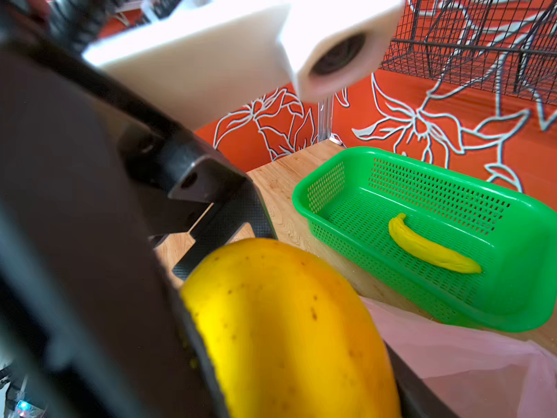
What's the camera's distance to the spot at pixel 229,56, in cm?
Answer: Around 6.9 cm
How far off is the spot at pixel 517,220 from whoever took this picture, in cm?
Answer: Around 41.6 cm
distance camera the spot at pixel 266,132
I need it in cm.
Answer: Around 74.3 cm
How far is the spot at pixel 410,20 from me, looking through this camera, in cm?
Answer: Around 47.4 cm
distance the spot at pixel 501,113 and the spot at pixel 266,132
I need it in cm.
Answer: Around 53.6 cm
